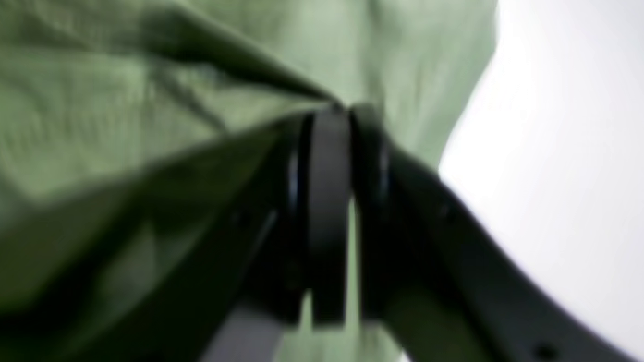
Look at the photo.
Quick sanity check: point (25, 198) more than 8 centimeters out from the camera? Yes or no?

Yes

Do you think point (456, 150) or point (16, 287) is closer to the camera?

point (16, 287)

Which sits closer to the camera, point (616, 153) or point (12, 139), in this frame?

point (12, 139)

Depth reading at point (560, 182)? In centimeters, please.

25.6

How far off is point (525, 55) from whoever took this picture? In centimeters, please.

24.4

